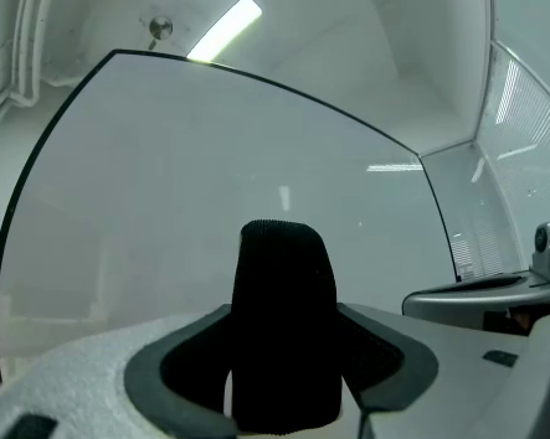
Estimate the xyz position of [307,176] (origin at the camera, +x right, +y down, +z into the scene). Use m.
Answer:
(0.065, -0.086, 0.367)

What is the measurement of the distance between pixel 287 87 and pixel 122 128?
0.427 meters

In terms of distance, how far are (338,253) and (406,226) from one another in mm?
293

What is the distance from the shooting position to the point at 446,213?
1.449 meters

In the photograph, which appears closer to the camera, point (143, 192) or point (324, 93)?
point (143, 192)

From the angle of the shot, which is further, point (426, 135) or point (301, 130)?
point (426, 135)

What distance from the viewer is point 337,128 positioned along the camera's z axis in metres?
0.484

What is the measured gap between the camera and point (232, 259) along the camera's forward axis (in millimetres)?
255

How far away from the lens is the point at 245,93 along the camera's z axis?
387mm

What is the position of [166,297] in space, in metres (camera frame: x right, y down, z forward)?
(-0.134, 0.096, 0.206)

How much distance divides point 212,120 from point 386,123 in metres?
2.547

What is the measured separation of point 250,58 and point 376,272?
2598mm

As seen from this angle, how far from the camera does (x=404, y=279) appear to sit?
1.265 feet

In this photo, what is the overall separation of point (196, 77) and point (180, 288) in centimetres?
43.5

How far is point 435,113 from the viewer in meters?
1.615

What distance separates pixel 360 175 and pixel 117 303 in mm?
535

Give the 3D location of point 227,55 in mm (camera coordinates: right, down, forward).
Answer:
(-583, -1965, 1774)

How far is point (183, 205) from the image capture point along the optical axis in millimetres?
252

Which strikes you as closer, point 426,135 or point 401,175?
point 401,175

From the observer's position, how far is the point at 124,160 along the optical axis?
0.235 m

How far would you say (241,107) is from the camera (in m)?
0.365

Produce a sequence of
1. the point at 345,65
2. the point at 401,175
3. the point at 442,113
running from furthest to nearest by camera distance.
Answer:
the point at 345,65 > the point at 442,113 > the point at 401,175

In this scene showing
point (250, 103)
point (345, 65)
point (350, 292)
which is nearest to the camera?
point (350, 292)
